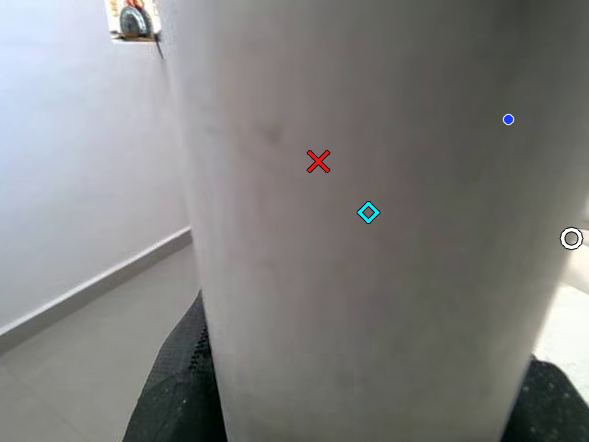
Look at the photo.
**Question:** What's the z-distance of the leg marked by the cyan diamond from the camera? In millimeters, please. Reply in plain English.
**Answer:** Approximately 45 mm.

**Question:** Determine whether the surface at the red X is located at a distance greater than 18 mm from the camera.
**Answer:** yes

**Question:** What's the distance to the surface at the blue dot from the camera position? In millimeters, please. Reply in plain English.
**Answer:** 42 mm.

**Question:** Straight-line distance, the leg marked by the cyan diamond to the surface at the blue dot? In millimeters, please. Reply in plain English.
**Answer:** Best guess: 19 mm.

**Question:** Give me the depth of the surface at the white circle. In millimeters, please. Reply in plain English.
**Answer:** 54 mm.

